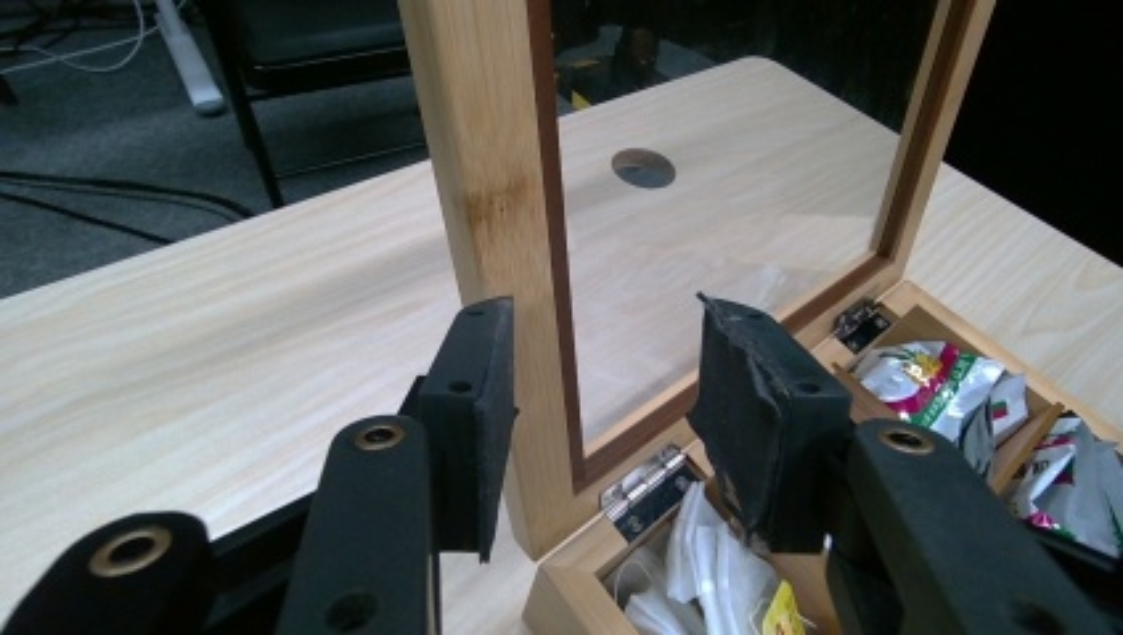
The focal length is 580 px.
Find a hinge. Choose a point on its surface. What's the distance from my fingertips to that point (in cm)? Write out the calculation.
Where the fingertips would meet: at (610, 355), depth ~ 11.4 cm
Hinge: at (642, 498), depth ~ 19.6 cm
Ahead = object depth - fingertip depth = 19.6 - 11.4 = 8.2 cm
Right of the fingertips ~ 1.8 cm
Down from the fingertips ~ 5.4 cm
Straight-line distance = sqrt(ahead**2 + right**2 + down**2) = sqrt(8.2**2 + 1.8**2 + 5.4**2) = 10.0 cm
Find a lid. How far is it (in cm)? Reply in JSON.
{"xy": [724, 186], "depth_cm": 17.1}
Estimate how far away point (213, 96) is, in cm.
137.8
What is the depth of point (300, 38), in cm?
89.1
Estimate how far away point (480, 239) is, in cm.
11.3
